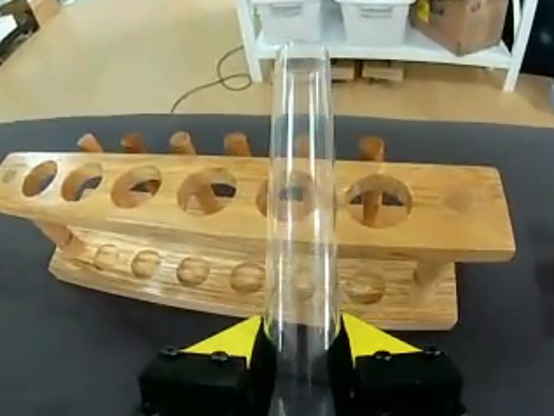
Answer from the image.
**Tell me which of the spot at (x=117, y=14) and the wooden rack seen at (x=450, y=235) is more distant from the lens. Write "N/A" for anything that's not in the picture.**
The spot at (x=117, y=14).

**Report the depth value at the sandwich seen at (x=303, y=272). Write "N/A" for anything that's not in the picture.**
N/A

